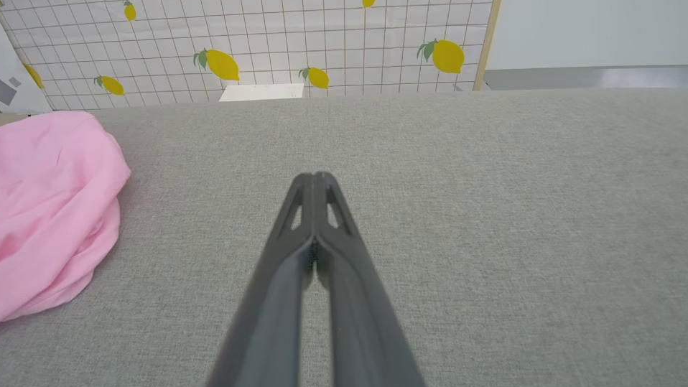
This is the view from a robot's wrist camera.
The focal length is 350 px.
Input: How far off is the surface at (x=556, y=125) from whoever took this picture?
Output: Somewhere near 374 millimetres.
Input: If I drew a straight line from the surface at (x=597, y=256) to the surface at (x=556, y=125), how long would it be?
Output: That's roughly 171 millimetres.
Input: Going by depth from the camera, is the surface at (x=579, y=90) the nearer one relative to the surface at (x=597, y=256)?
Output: no
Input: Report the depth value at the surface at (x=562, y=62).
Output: The surface at (x=562, y=62) sits about 1070 millimetres away.
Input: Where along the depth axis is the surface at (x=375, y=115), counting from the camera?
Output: It's roughly 392 millimetres from the lens.
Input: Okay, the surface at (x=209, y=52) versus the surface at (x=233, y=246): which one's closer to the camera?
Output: The surface at (x=233, y=246) is closer.
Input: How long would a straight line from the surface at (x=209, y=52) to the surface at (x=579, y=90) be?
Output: I'd say 796 millimetres.
